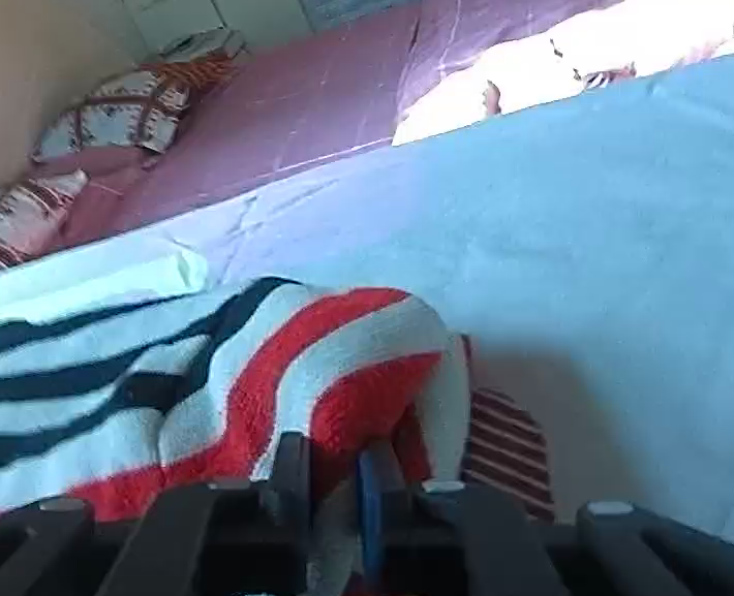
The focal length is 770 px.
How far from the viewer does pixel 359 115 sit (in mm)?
1313

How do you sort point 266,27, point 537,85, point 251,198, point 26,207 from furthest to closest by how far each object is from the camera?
point 266,27 → point 26,207 → point 537,85 → point 251,198

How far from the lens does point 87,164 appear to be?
1.500m

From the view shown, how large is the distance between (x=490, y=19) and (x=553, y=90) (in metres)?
0.416

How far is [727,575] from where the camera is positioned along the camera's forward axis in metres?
0.073

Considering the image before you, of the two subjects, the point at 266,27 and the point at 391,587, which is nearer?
the point at 391,587

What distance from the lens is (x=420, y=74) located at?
4.084 feet

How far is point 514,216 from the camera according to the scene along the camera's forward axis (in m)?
0.297

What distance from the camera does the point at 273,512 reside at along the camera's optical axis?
0.097 m

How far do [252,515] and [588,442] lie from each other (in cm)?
12.4

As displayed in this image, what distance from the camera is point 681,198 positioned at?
262 millimetres

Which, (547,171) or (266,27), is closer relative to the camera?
(547,171)

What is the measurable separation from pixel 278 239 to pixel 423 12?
135.1 cm

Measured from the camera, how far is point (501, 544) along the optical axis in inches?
3.22

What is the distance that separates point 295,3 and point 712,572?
99.02 inches

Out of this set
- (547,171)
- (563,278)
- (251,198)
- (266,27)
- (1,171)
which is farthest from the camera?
(266,27)

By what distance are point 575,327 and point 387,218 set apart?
0.125m

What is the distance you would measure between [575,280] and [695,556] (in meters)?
0.180

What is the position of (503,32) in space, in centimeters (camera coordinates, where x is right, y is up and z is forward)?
(23.1, 44.2, 122.0)

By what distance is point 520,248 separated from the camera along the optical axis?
0.912ft

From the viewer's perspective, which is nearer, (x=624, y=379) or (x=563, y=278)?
(x=624, y=379)

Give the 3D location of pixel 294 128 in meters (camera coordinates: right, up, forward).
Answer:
(-0.135, 0.315, 1.403)

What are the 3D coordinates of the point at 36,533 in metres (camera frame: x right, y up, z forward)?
(-0.038, -0.027, 0.080)
